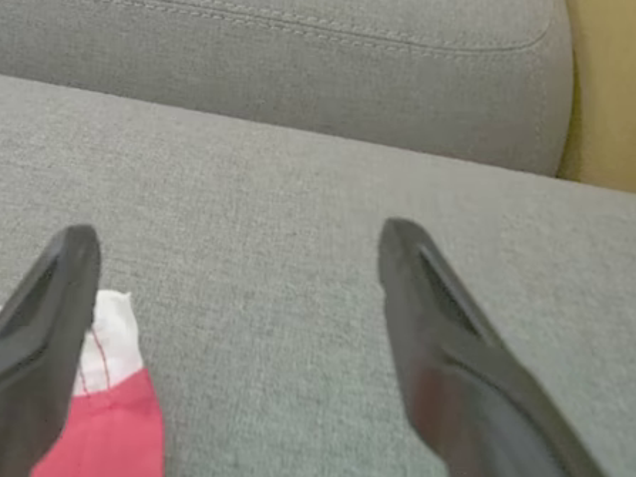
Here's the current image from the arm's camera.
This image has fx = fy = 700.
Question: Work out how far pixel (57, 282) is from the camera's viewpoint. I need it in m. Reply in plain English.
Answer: Pixel (57, 282) is at a depth of 0.091 m.

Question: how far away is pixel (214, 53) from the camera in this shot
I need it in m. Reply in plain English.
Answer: In this image, the depth of pixel (214, 53) is roughly 0.393 m.

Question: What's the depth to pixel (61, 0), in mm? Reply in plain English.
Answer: Measured from the camera, pixel (61, 0) is 382 mm away.

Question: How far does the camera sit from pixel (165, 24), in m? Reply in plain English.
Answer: The distance from the camera to pixel (165, 24) is 0.388 m.

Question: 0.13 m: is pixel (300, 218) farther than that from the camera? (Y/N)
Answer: Y.

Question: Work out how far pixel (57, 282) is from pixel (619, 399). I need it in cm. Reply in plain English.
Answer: The actual distance between pixel (57, 282) and pixel (619, 399) is close to 16.6 cm.

